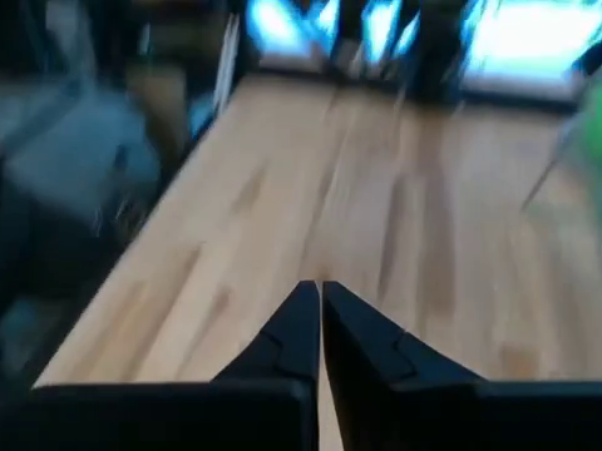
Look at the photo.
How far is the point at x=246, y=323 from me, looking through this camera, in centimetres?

Somewhere near 44 centimetres.

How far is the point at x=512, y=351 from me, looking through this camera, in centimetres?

Somewhere near 43 centimetres.

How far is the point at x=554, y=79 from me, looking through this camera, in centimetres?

Somewhere near 78 centimetres.

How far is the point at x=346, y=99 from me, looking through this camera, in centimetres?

Somewhere near 76 centimetres.

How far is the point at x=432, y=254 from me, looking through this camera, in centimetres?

Somewhere near 51 centimetres.

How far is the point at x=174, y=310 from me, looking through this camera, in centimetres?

Somewhere near 45 centimetres.

